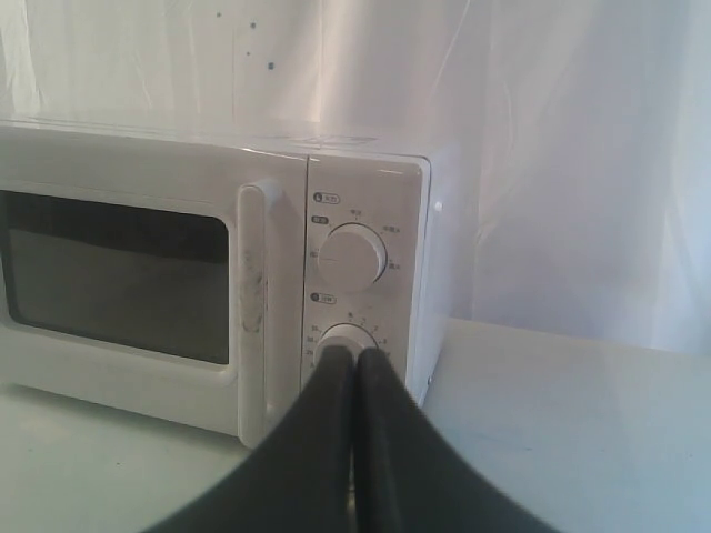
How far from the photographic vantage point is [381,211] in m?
0.37

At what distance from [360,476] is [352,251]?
280mm

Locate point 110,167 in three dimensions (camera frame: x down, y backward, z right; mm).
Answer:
(-60, -432, -190)

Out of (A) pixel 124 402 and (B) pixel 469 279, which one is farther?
(B) pixel 469 279

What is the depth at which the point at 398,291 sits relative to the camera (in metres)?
0.38

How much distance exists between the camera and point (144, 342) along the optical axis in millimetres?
489

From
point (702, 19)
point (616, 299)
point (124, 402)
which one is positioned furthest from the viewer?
point (616, 299)

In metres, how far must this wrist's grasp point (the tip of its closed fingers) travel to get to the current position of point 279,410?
0.33

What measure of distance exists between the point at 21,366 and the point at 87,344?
0.275ft

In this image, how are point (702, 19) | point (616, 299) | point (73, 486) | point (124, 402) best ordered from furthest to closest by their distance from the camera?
1. point (616, 299)
2. point (702, 19)
3. point (124, 402)
4. point (73, 486)

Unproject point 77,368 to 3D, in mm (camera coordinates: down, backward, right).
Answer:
(114, -505, -253)

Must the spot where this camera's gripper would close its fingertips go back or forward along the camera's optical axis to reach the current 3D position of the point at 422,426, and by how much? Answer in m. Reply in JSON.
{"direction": "back", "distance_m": 0.035}

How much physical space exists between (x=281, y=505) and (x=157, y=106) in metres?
0.94

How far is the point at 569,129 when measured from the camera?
2.451 ft

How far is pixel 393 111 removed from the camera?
807 mm

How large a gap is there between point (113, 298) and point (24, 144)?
5.72 inches

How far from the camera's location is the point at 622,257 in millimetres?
769

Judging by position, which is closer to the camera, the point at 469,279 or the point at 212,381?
the point at 212,381

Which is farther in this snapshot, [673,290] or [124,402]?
[673,290]

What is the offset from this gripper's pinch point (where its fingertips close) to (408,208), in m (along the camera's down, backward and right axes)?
(-0.055, -0.245, 0.037)

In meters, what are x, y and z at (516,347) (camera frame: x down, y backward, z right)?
(0.131, -0.694, 0.205)

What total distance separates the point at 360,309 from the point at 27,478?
0.29 metres

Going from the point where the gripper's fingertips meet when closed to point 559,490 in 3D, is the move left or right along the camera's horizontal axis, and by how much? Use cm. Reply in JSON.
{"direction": "right", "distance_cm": 16.5}

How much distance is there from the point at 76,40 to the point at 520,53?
2.348 ft

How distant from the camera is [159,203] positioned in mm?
427

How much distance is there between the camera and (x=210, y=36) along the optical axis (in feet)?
2.81

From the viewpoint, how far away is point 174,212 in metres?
0.43
